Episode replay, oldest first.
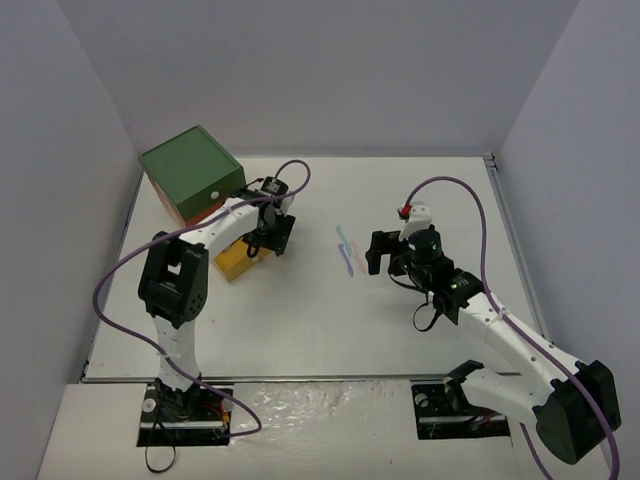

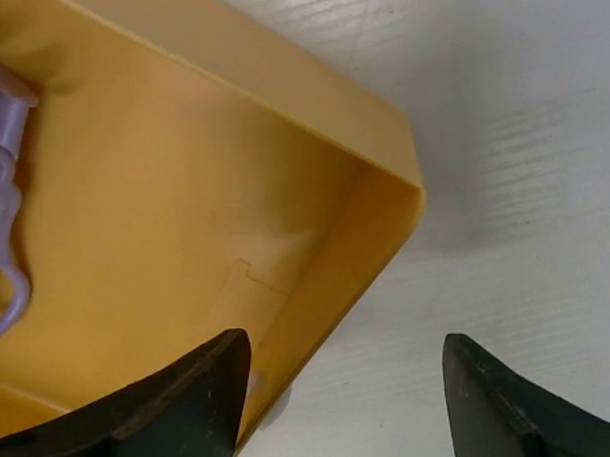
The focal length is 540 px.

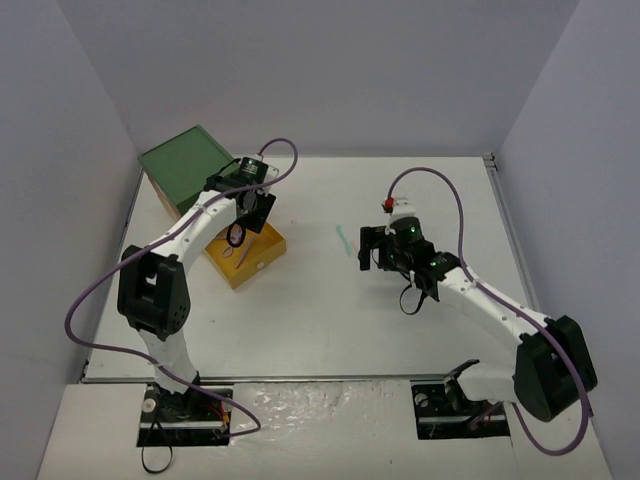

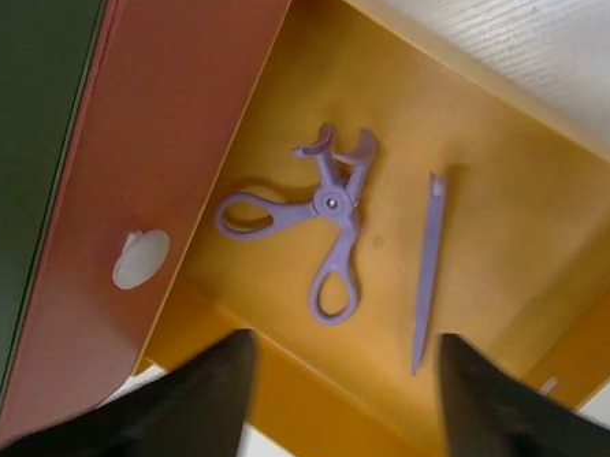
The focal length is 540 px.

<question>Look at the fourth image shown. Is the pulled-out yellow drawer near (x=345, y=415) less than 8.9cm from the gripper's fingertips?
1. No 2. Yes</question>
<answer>1. No</answer>
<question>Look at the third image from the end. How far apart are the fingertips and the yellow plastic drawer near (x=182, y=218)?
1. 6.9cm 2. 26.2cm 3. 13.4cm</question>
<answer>1. 6.9cm</answer>
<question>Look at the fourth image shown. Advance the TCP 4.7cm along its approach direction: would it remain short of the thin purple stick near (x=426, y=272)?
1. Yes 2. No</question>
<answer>1. Yes</answer>
